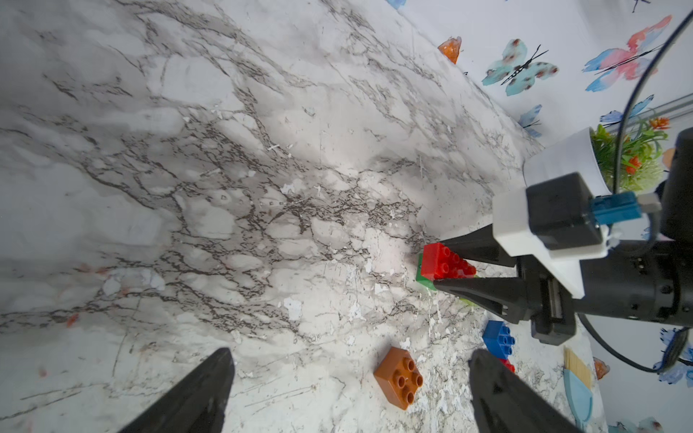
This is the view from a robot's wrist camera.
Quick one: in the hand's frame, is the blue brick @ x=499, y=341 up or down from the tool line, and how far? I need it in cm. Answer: 17.9 cm down
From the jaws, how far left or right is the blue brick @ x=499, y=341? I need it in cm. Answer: 19.0 cm right
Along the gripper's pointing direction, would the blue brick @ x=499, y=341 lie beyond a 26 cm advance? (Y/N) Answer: N
